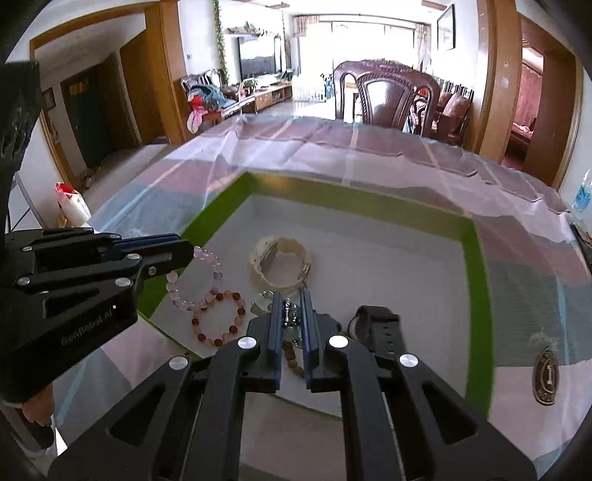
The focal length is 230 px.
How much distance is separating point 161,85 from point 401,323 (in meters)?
3.568

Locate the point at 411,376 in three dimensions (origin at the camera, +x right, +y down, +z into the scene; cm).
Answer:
(3.8, 4.3, 5.6)

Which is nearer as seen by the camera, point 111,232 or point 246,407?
point 246,407

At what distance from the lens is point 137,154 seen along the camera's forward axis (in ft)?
9.453

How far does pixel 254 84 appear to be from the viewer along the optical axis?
127.61 inches

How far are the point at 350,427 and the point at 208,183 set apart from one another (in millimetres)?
426

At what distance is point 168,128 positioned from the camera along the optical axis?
2.707 m

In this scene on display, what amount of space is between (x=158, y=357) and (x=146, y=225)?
0.237 m

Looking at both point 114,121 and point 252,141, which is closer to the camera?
point 252,141

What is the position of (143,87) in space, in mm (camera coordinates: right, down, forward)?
(-2308, -2375, 2342)

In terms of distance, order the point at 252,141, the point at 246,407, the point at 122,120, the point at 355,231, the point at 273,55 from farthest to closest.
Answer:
the point at 273,55, the point at 122,120, the point at 252,141, the point at 355,231, the point at 246,407

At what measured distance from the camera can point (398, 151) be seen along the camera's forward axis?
0.466 m

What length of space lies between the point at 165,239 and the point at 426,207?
9.23 inches

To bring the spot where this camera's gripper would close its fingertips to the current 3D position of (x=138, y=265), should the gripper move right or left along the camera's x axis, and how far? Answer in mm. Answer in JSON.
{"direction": "left", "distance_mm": 74}

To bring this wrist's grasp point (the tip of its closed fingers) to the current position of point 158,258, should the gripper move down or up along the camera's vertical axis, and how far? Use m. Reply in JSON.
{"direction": "up", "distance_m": 0.026}

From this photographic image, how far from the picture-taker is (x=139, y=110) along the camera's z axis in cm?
270.5

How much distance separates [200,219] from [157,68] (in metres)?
3.440

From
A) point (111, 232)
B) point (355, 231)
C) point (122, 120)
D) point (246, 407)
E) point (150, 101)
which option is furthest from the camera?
point (122, 120)

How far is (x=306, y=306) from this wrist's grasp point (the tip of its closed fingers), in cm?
2.6

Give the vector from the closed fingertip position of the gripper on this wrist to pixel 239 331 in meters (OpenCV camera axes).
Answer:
(-0.051, 0.049, 0.069)

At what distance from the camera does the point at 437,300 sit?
0.203m

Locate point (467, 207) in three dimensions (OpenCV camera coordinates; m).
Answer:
(0.307, -0.058, 0.311)

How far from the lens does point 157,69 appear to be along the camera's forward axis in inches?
79.83

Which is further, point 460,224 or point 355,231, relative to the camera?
point 355,231

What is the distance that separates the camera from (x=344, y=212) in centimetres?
25.4

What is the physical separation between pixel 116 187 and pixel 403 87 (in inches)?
119.21

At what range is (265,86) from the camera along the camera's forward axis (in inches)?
144.30
